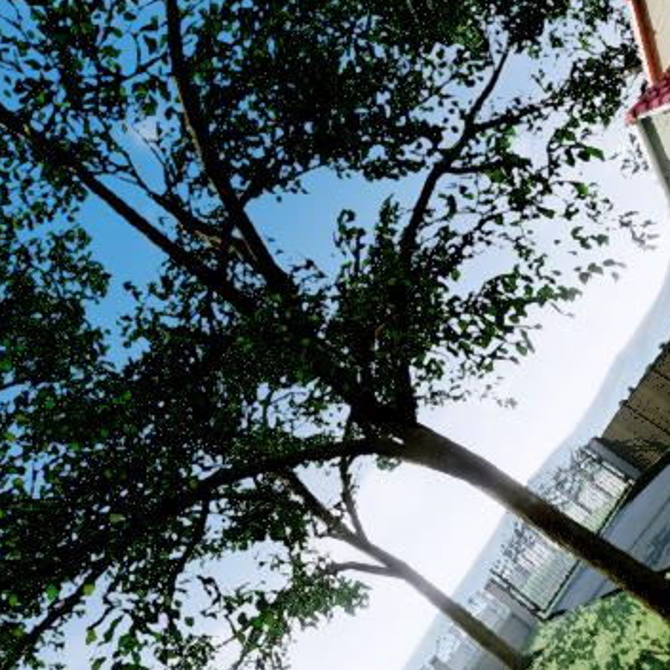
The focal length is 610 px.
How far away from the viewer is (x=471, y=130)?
7.57 metres

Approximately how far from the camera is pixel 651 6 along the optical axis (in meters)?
19.6

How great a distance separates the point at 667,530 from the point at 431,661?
11679mm

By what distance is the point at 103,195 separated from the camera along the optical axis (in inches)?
247

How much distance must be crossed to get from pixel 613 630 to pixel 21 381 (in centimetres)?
1175

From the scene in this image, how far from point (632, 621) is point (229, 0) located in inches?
471

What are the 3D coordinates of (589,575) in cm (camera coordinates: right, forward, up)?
(843, 1873, -799)

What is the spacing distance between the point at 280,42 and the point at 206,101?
2.58 m

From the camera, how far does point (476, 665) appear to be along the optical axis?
68.6ft

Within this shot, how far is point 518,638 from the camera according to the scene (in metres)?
21.2

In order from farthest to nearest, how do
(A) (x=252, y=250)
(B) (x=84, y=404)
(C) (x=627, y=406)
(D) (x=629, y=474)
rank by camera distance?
(D) (x=629, y=474), (C) (x=627, y=406), (A) (x=252, y=250), (B) (x=84, y=404)

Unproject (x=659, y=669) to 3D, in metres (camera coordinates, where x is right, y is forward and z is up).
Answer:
(4.43, 7.53, -4.57)

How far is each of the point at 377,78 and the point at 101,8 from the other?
11.7ft

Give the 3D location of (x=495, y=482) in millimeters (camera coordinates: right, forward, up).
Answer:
(1749, 6279, -1600)

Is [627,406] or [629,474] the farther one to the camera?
[629,474]

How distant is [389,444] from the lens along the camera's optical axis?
6.35 metres

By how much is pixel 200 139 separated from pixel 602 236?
4613mm

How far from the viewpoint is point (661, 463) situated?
66.7 feet

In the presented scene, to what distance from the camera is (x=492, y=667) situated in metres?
20.8

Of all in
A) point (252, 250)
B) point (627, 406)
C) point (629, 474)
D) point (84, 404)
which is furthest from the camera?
point (629, 474)

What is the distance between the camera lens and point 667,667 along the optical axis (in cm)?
712

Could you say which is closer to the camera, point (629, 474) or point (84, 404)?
point (84, 404)
